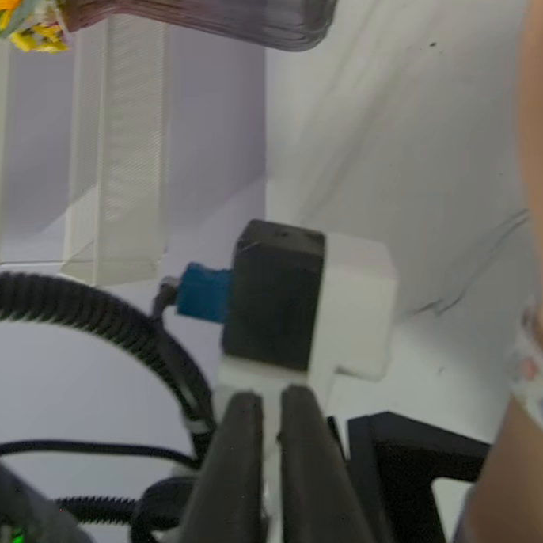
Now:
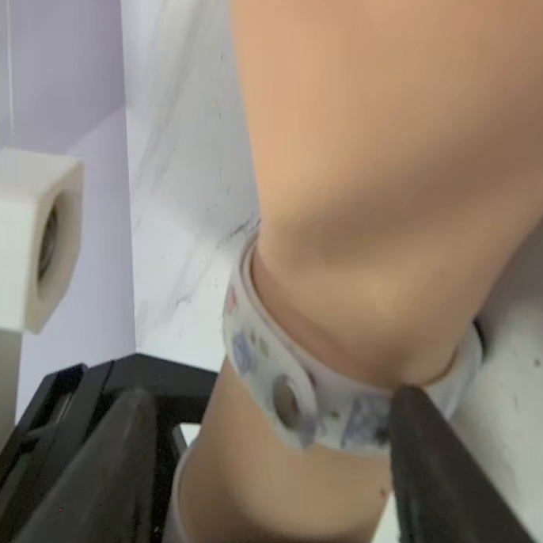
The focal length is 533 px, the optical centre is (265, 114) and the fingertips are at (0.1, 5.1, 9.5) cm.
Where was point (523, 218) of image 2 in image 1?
out of view
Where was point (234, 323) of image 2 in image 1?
[538, 387]
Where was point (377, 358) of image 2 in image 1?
out of view
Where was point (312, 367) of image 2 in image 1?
out of view
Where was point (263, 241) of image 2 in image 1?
out of view
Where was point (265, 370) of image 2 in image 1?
out of view
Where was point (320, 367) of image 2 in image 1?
out of view
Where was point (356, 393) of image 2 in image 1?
out of view
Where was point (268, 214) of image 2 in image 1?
out of view
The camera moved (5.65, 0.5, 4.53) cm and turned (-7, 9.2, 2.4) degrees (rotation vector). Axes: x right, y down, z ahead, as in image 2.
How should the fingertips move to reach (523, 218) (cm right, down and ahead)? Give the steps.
In image 1: out of view, so can't triangulate
Depth by eye ≈ 9.0 cm
Right of the camera ≈ 4.4 cm
Down from the camera ≈ 1.6 cm
From the fingertips = (right, down, depth) − fingertips = (4.4, 1.6, 9.0) − (0.1, 5.1, 9.5) = (4.3, -3.5, -0.5) cm
If I closed now, would that point be between the fingertips? no
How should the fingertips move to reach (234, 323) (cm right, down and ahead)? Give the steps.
In image 1: (538, 387)
Lens distortion: small
Without the rotation = (538, 387) rotated by (7, -9.2, -2.4) degrees = (435, 286)
Shift in x = 435 − 234 = 201 px
Pixels from centre = 435 − 265 = 170 px
Depth = (focal length × move right − pixels from centre × move ahead) ÷ shift = (533 × 5.65 − 170 × 4.53) ÷ 201 = (3011.45 − 770.1) ÷ 201 = 2241.35 ÷ 201 = 11.2 cm
Right of the camera ≈ -0.7 cm
Down from the camera ≈ 4.1 cm
From the fingertips = (right, down, depth) − fingertips = (-0.7, 4.1, 11.2) − (0.1, 5.1, 9.5) = (-0.8, -1.0, 1.7) cm
If I closed now, would that point be between the fingertips? no
